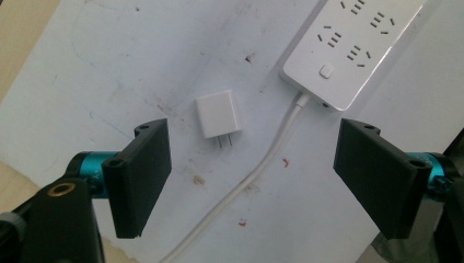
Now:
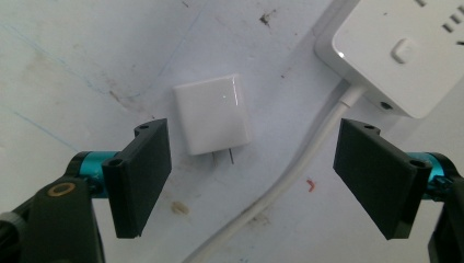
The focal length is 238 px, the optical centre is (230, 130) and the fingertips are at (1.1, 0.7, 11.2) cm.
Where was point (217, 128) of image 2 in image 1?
[220, 122]
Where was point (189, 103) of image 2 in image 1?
[204, 108]
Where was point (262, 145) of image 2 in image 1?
[250, 135]
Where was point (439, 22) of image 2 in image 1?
[344, 55]
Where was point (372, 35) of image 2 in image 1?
[306, 64]
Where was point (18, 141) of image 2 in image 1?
[102, 137]
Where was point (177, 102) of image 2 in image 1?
[197, 108]
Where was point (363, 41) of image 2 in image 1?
[302, 67]
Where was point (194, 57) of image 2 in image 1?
[207, 82]
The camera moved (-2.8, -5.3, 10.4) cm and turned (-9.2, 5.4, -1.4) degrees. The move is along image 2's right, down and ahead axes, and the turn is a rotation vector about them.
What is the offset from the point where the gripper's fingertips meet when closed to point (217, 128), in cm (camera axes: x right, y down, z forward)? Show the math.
Same point in image 1: (220, 122)
Lens distortion: small
With the camera's turn undone = (220, 122) rotated by (9.2, -5.4, 1.4) degrees = (198, 82)
Parallax in y = 82 - 128 = -46 px
Pixels from centre = 82 - 130 = -48 px
Depth = (focal length * move down - pixels from centre * move ahead) / parallax = (238 * (-5.3) - (-48) * 10.4) / (-46) = (-1261.4 - (-499.2)) / (-46) = -762.2 / (-46) = 16.6 cm
Right of the camera = (x - centre x) * depth / focal length = (217 - 230) * 16.6 / 238 = -0.9 cm
Down from the camera = (y - centre y) * depth / focal length = (128 - 130) * 16.6 / 238 = -0.1 cm
Offset = (right, down, depth) - fingertips = (-0.9, -0.1, 16.6) - (1.1, 0.7, 11.2) = (-2.0, -0.8, 5.4) cm
If I closed now, would that point be between the fingertips? no
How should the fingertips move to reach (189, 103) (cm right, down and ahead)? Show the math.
Same point in image 1: (204, 108)
Lens distortion: small
With the camera's turn undone = (204, 108) rotated by (9.2, -5.4, 1.4) degrees = (181, 67)
Parallax in y = 67 - 103 = -36 px
Pixels from centre = 67 - 130 = -63 px
Depth = (focal length * move down - pixels from centre * move ahead) / parallax = (238 * (-5.3) - (-63) * 10.4) / (-36) = (-1261.4 - (-655.2)) / (-36) = -606.2 / (-36) = 16.8 cm
Right of the camera = (x - centre x) * depth / focal length = (189 - 230) * 16.8 / 238 = -2.9 cm
Down from the camera = (y - centre y) * depth / focal length = (103 - 130) * 16.8 / 238 = -1.9 cm
Offset = (right, down, depth) - fingertips = (-2.9, -1.9, 16.8) - (1.1, 0.7, 11.2) = (-4.0, -2.6, 5.6) cm
If I closed now, would that point be between the fingertips? no
